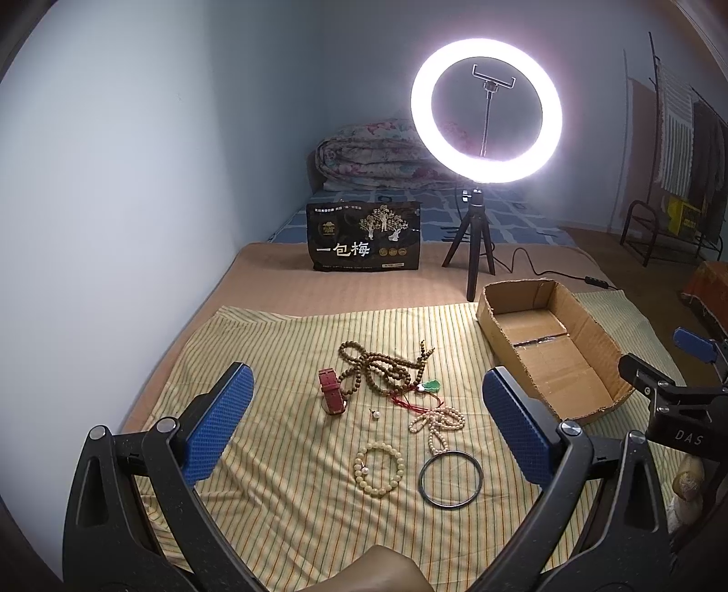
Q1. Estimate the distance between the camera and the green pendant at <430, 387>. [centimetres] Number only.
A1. 34.2

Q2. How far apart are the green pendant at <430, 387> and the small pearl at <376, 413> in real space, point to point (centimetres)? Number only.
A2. 8.0

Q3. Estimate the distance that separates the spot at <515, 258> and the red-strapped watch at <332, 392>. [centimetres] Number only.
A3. 55.0

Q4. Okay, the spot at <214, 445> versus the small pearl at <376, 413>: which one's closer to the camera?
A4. spot at <214, 445>

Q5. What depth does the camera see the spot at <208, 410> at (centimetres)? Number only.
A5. 7.2

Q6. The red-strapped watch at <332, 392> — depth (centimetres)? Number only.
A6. 29.7

